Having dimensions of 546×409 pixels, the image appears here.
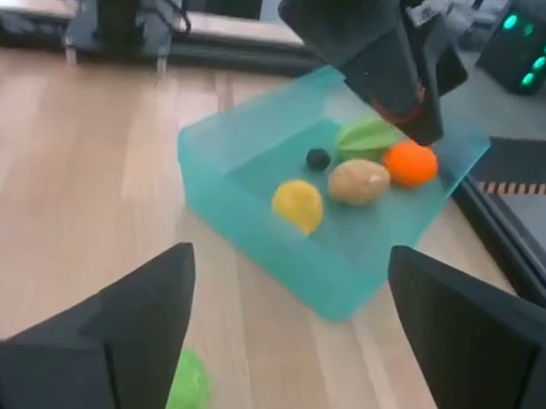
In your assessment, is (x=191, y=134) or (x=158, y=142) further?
(x=158, y=142)

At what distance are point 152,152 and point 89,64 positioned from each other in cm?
18.0

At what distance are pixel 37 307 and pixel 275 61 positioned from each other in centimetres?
41.9

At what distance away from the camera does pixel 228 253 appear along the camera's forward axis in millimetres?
312

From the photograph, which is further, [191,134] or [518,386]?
[191,134]

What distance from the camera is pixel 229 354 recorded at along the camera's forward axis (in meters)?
0.256

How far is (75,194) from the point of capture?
320mm

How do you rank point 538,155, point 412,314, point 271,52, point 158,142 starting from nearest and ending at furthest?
point 412,314, point 158,142, point 271,52, point 538,155

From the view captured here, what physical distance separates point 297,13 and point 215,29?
422 millimetres

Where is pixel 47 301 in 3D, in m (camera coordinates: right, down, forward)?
(-0.149, 0.064, 0.251)

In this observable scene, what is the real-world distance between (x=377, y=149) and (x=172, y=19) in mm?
335

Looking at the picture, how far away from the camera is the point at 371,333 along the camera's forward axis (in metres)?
0.291

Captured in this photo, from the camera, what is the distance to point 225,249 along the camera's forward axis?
0.314 meters

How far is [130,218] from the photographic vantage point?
12.39 inches

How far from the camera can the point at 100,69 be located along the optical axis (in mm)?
463

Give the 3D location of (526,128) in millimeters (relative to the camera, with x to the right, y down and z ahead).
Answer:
(1535, -465, 2431)

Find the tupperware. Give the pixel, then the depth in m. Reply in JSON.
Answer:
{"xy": [270, 154], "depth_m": 0.408}

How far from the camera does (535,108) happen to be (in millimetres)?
2670
